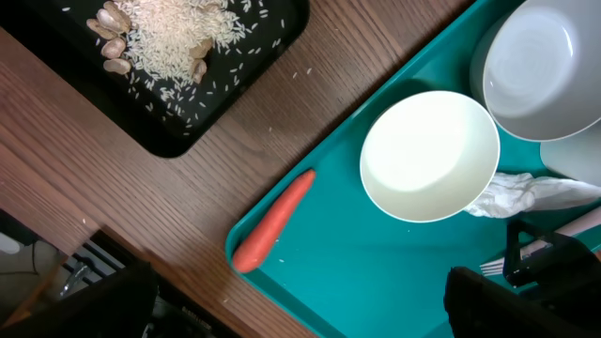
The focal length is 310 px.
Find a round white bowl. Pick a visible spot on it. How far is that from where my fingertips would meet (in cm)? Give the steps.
Where the fingertips would meet: at (299, 277), depth: about 9.5 cm
Round white bowl: at (431, 154), depth: about 30.1 cm
Forward = object depth - fingertip depth = 30.1 - 9.5 = 20.6 cm
Right of the fingertips: about 12.9 cm
Down from the fingertips: about -4.9 cm
Distance = sqrt(forward^2 + right^2 + down^2) = sqrt(20.6^2 + 12.9^2 + (-4.9)^2) = 24.8 cm
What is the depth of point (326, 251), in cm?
34.9
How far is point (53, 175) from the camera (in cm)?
31.6
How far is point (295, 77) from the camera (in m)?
0.285
